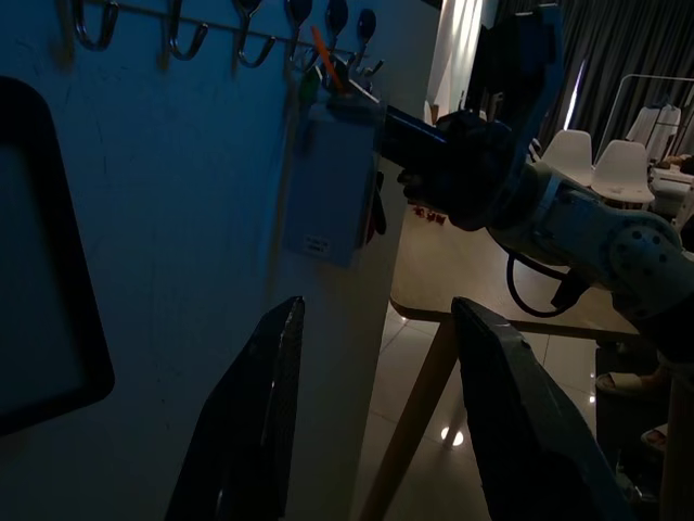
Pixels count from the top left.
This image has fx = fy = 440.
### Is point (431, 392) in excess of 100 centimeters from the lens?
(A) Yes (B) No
B

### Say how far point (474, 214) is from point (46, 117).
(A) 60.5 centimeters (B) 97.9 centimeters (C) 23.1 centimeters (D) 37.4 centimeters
C

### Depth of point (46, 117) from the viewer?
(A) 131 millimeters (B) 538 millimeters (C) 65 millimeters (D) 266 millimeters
A

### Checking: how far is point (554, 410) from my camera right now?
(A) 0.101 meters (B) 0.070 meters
B

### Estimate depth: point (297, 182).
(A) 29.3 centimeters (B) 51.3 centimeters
A

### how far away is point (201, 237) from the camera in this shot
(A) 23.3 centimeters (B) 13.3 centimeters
A

